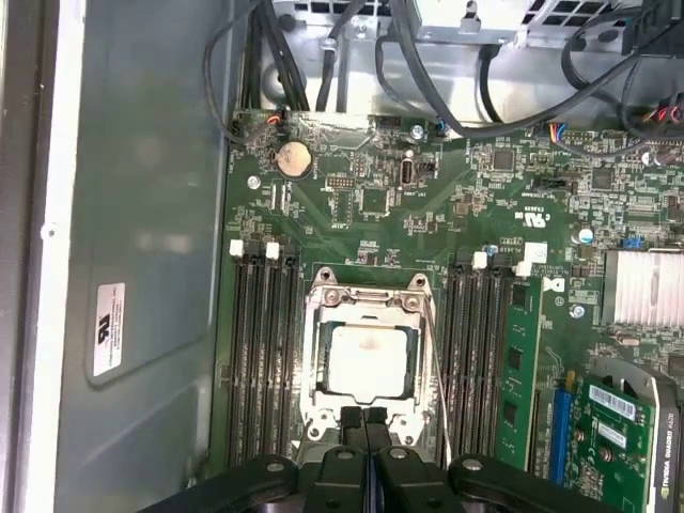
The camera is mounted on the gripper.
Prompt: Tell me the distance from the camera to the point at (407, 77). Use cm.
Response: 26.4 centimeters.

Prompt: i need the depth for the point at (631, 329)
Use cm.
Response: 24.4 centimeters.

Prompt: Compare the depth of the thin silvery square-framed cpu cover and the point at (123, 169); which is closer to the camera? Don't guess: give "can't see it" if it isn't shown.
Response: The point at (123, 169).

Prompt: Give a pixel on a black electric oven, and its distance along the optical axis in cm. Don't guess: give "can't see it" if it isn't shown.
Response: can't see it

